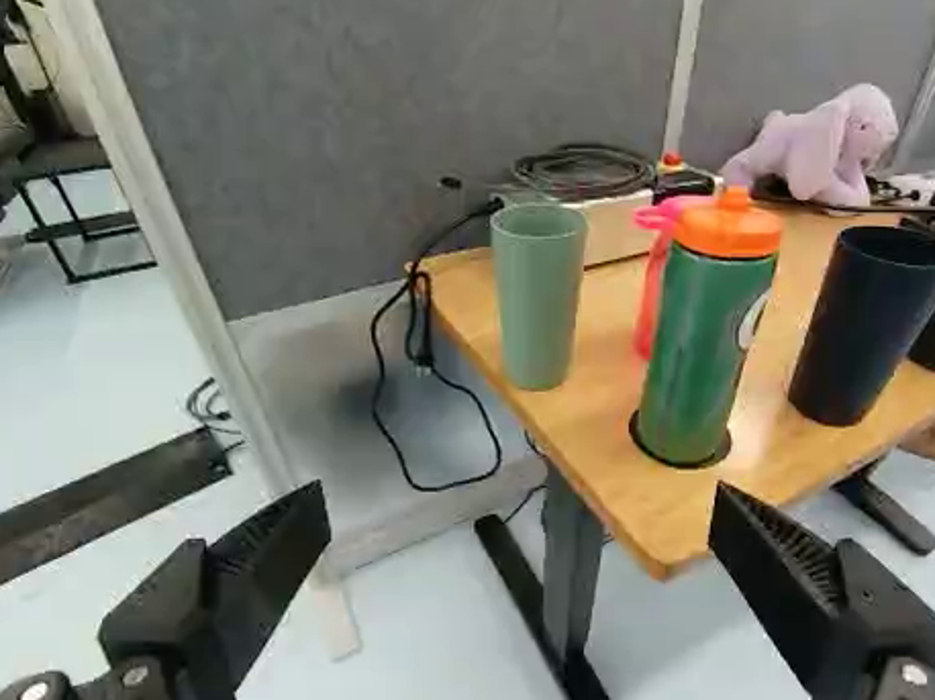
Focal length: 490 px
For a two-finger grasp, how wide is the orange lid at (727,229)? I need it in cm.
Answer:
Roughly 6.3 centimetres.
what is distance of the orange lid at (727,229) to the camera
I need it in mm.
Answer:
Roughly 304 millimetres.
